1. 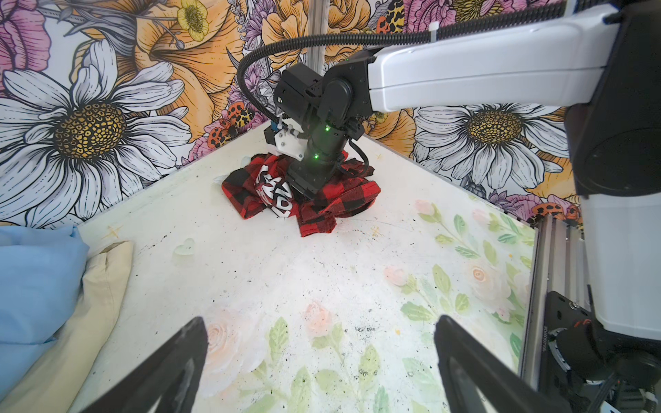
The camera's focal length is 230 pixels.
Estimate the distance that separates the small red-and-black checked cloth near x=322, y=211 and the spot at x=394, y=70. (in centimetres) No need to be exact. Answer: approximately 26cm
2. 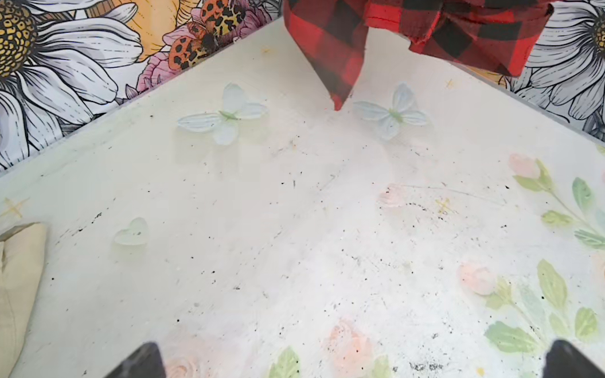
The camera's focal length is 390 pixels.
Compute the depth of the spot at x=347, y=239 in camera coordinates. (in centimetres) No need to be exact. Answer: approximately 45cm
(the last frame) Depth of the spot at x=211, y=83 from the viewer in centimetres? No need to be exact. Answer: approximately 59cm
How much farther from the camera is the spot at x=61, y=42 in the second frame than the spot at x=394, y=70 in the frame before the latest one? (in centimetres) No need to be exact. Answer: 25cm
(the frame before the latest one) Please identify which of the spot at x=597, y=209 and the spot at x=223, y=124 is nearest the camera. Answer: the spot at x=597, y=209
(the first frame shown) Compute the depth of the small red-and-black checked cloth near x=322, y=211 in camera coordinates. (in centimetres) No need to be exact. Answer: approximately 44cm
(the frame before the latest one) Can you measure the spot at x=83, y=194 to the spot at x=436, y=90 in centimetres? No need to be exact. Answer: approximately 59cm
